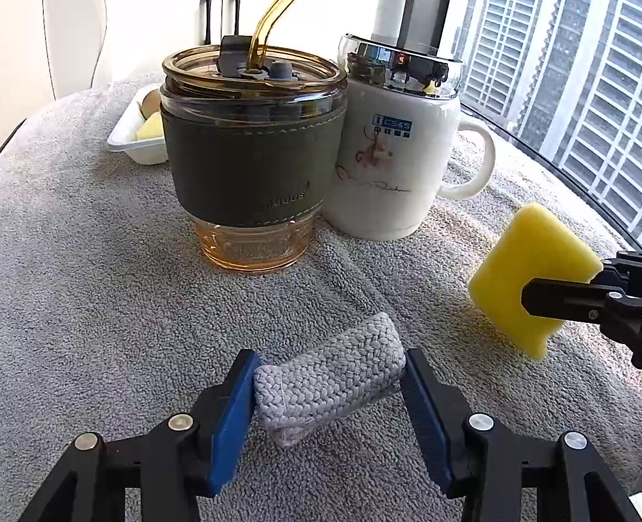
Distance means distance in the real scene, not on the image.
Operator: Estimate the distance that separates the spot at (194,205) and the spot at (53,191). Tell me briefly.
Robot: Close to 7.9 in.
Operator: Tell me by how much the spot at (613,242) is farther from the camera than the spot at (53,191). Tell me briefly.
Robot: By about 1.5 in.
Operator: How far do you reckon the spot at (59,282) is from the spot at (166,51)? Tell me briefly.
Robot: 23.9 in or so.
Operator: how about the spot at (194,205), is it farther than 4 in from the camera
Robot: yes
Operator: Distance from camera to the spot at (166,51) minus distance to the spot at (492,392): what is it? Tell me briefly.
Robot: The spot at (166,51) is farther by 15.6 in.
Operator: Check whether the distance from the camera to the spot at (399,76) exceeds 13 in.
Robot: no
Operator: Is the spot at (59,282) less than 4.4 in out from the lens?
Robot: no
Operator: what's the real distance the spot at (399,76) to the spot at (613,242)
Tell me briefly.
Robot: I get 12.4 in.
